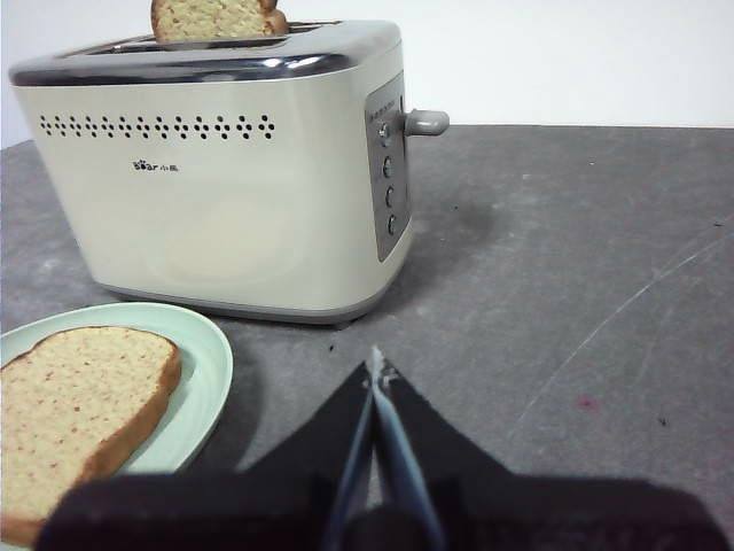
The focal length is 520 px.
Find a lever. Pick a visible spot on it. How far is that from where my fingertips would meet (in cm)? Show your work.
Where the fingertips would meet: pixel (375, 373), depth ≈ 13.4 cm
Lever: pixel (424, 121), depth ≈ 34.8 cm
Ahead = object depth - fingertip depth = 34.8 - 13.4 = 21.4 cm
Right of the fingertips ≈ 3.3 cm
Down from the fingertips ≈ -12.9 cm
Straight-line distance = sqrt(ahead^2 + right^2 + down^2) = sqrt(21.4^2 + 3.3^2 + (-12.9)^2) = 25.2 cm
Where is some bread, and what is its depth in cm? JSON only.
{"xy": [73, 396], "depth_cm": 29.1}
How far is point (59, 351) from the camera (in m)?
0.324
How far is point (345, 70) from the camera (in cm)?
27.5
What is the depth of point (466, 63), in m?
0.703
